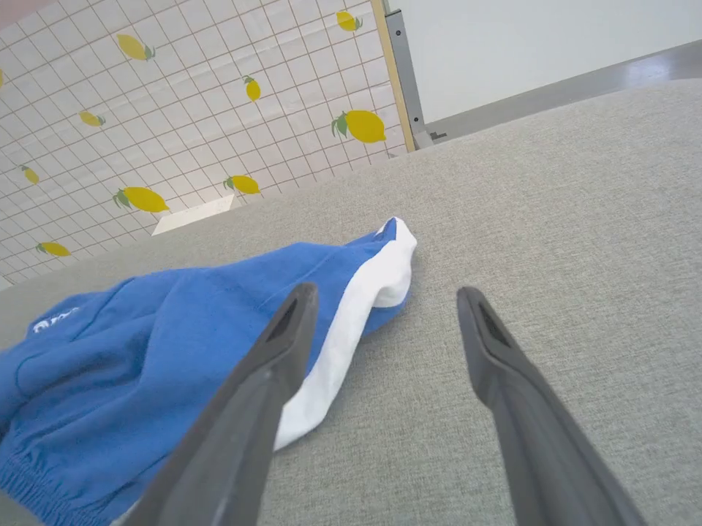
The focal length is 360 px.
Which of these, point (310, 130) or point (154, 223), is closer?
point (310, 130)

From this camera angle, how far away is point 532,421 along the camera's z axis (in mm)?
64

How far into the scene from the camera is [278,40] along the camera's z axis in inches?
27.53

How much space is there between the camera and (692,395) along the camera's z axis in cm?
14.1

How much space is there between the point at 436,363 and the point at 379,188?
0.191 meters

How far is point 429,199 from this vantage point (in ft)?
0.967

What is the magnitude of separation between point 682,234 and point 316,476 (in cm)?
24.0

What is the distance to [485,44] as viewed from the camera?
2.830 ft

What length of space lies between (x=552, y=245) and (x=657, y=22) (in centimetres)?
107.5

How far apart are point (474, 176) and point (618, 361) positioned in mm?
186

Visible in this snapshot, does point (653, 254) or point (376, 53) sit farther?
point (376, 53)

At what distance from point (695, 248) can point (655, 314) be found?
0.180 feet

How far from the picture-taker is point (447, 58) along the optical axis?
0.881 meters

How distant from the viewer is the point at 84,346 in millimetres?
190

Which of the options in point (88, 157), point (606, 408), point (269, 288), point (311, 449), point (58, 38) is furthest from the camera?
point (88, 157)

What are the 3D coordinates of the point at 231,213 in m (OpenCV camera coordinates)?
(-0.130, -0.054, 0.405)

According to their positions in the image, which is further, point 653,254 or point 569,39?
point 569,39

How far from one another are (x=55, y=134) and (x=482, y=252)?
38.10 inches

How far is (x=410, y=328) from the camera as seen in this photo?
209 millimetres

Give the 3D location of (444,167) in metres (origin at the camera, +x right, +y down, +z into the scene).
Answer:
(0.086, -0.087, 0.326)

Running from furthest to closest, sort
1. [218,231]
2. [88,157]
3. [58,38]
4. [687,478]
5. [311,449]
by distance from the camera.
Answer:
[88,157] → [58,38] → [218,231] → [311,449] → [687,478]

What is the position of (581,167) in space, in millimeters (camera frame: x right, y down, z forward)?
(176, -73, 262)

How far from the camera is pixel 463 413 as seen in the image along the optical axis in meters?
0.167
